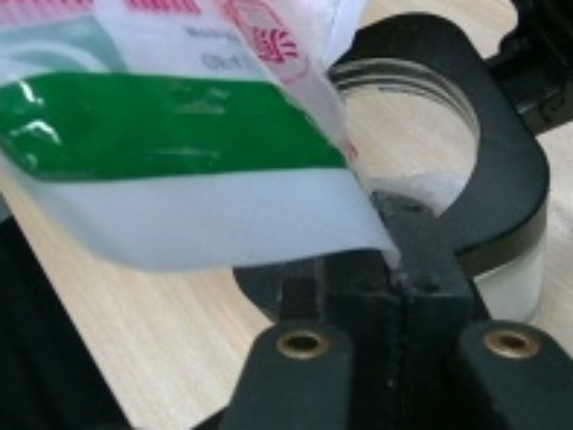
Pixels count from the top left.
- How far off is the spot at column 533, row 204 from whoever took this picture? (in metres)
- 0.129 metres
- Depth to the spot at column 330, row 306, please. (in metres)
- 0.081 metres
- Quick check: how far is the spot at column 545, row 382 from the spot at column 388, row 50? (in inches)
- 4.5 inches
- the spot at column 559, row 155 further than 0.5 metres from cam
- no
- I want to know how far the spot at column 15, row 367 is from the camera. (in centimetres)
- 36.5 centimetres
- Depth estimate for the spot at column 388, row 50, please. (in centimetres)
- 16.3 centimetres
